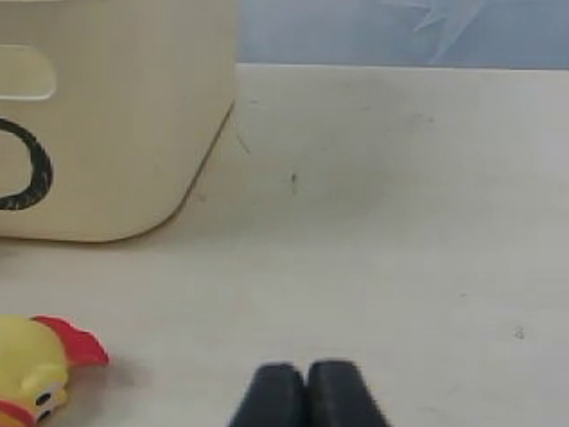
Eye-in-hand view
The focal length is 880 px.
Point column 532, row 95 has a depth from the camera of 63.2 centimeters.
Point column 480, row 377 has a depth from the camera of 39.3 centimeters.
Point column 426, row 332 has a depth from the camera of 42.0 centimeters.
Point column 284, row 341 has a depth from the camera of 41.9 centimeters.
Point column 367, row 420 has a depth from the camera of 9.8 centimeters.
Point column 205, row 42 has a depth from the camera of 51.8 centimeters.
